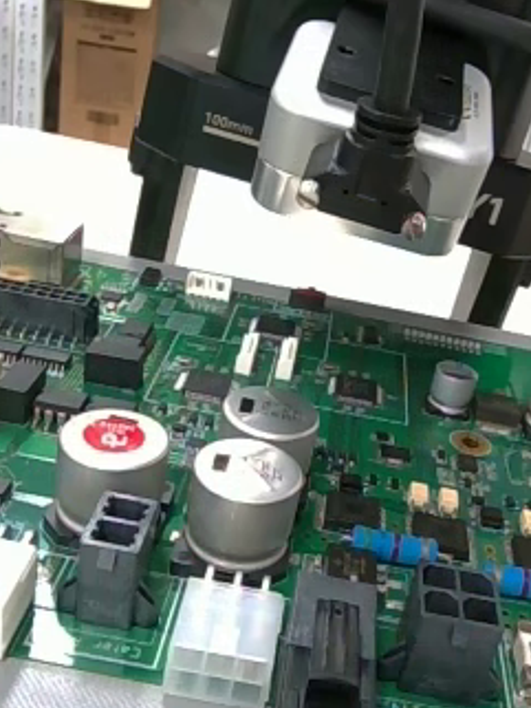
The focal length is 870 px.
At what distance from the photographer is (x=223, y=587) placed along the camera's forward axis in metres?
0.126

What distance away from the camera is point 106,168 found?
2.550 feet

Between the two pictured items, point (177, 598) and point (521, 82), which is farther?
point (521, 82)

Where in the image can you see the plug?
(331, 656)

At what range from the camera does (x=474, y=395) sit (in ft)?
0.639

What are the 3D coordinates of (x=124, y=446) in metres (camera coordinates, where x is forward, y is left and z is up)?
(0.141, 0.022, -0.015)

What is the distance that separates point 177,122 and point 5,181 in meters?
0.532

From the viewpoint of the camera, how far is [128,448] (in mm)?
141

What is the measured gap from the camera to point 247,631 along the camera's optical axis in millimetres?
119

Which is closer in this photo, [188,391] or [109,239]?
[188,391]

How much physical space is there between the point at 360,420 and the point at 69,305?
6.9cm

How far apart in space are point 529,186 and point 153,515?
12.7cm

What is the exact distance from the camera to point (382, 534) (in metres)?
0.147

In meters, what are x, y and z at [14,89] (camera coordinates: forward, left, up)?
(2.304, 0.646, 0.685)

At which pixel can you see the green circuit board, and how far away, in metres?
(371,415), 0.185 metres

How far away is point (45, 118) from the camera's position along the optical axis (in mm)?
2386

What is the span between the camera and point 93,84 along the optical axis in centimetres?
227.4

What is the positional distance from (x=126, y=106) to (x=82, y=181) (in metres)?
1.641
